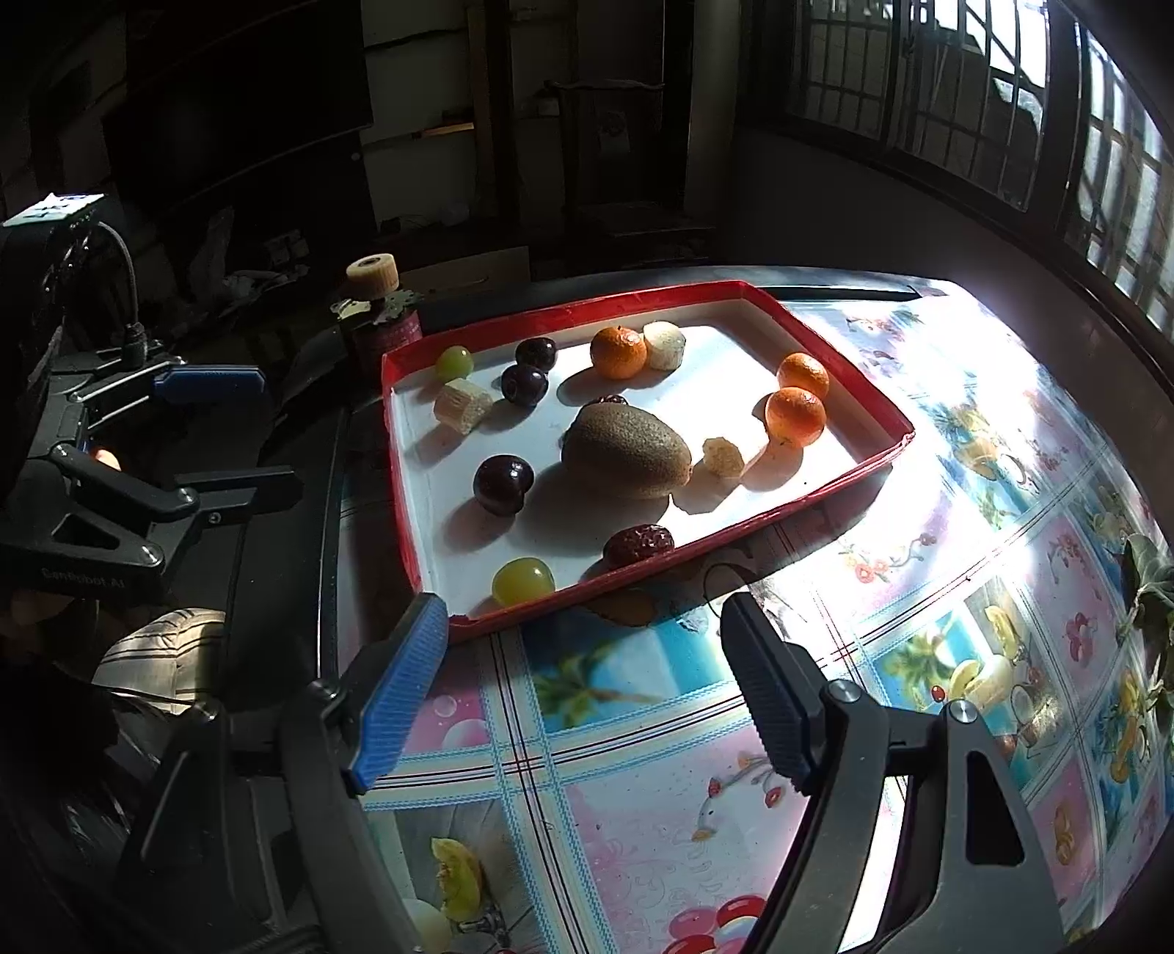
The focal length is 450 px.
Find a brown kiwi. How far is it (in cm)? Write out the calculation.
Location: (628, 451)
Endpoints: (571, 423), (680, 485)
Apparent span = √((680 - 571)² + (485 - 423)²) = 125 px
Physical span ≈ 5.9 cm
Distance from the camera = focal length × physical span / apparent span = 450 × 5.9 / 125 = 21.2 cm
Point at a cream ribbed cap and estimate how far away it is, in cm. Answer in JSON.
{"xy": [373, 277], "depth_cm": 23.6}
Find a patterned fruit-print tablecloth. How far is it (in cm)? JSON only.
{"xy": [918, 624], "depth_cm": 17.4}
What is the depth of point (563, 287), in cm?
37.4
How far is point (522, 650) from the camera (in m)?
0.179
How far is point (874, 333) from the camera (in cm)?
35.4
